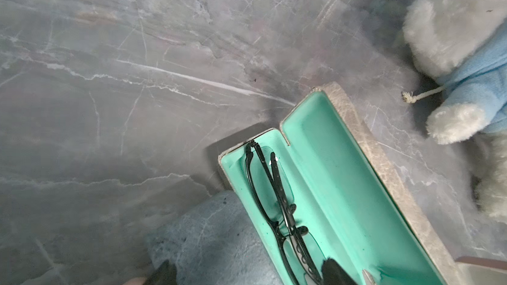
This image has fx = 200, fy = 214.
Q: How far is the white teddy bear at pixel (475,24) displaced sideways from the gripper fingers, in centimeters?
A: The lateral shift required before the jaws line up with the white teddy bear at pixel (475,24) is 24.4 cm right.
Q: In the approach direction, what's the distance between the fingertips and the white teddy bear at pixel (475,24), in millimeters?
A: In the pointing direction, the distance still to close between the jaws and the white teddy bear at pixel (475,24) is 199 mm.
